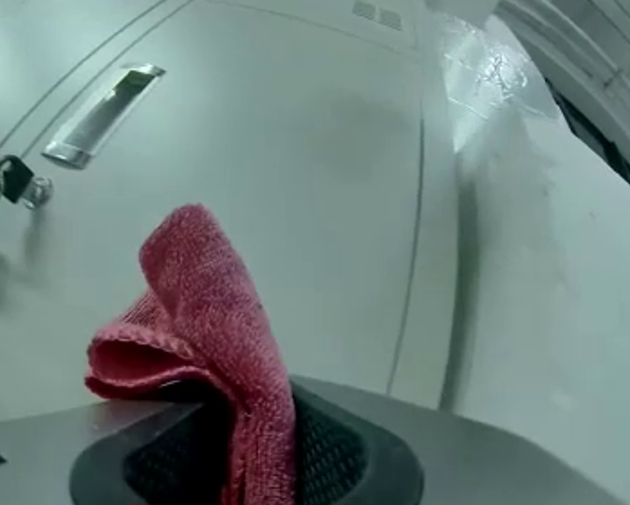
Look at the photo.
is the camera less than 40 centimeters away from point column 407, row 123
yes
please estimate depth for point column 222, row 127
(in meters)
0.157 meters
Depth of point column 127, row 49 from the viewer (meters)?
0.164 meters
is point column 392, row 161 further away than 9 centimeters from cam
yes
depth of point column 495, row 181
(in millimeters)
189 millimeters
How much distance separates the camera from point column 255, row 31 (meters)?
0.210 meters
